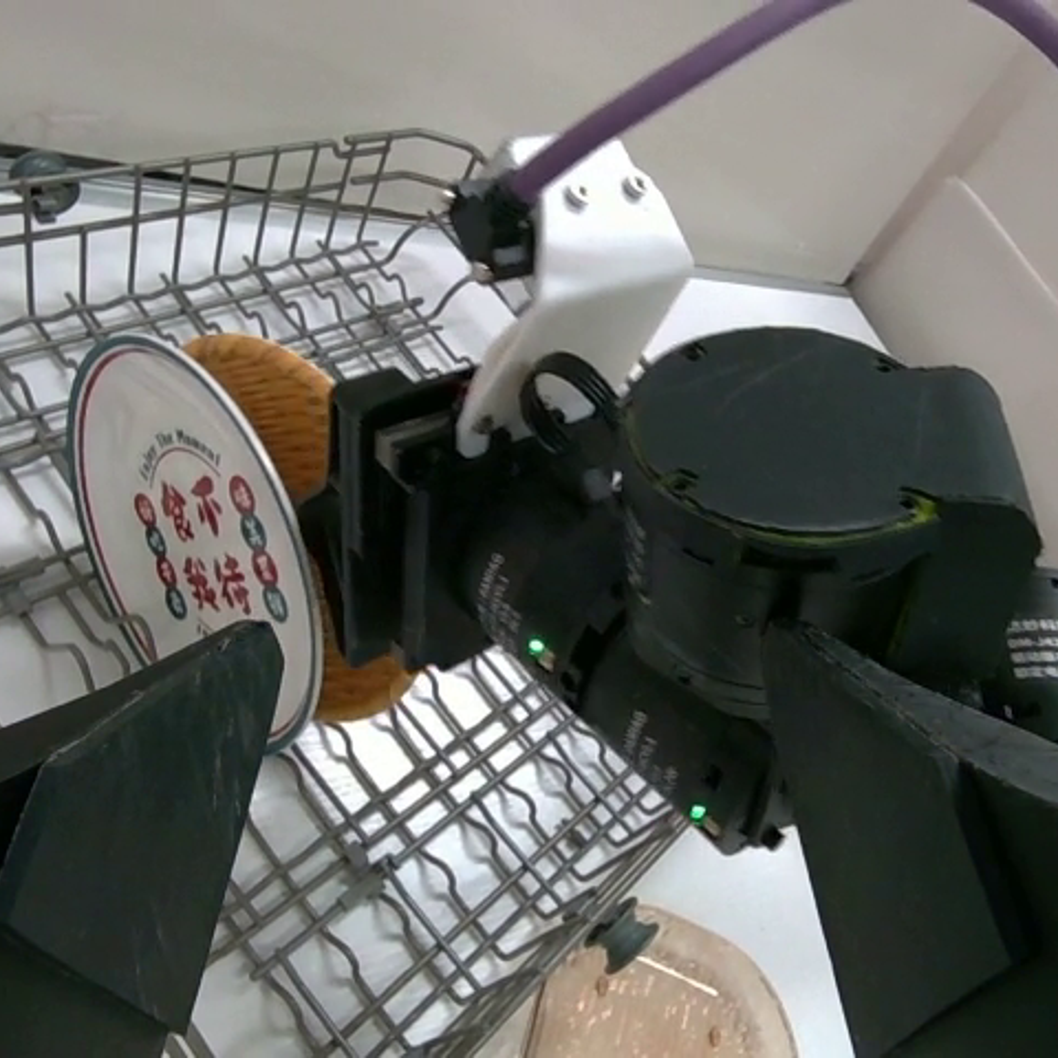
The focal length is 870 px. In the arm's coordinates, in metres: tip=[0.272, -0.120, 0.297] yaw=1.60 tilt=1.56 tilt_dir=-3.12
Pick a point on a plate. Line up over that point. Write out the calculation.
Plate: at (184, 508)
Where the gripper would land: (256, 974)
Error right in the image: about -0.075 m
Error up in the image: about 0.152 m
Image right, in the arm's axes = (cos(yaw), sin(yaw)) = (cos(1.60), sin(1.60)) = (-0.029, 1.000)
Image up, in the arm's axes = (-sin(yaw), cos(yaw)) = (-1.000, -0.029)
Move = error right * image right + error up * image up = -0.075 * (-0.029, 1.000) + 0.152 * (-1.000, -0.029) = (-0.150, -0.079) m
New position = tip + move = (0.272, -0.120) + (-0.150, -0.079) = (0.122, -0.199) m
Length of the move = sqrt((-0.150)^2 + (-0.079)^2) = 0.170 m
Already lined up (within 0.02 m)? 0.170 >= 0.02, so no
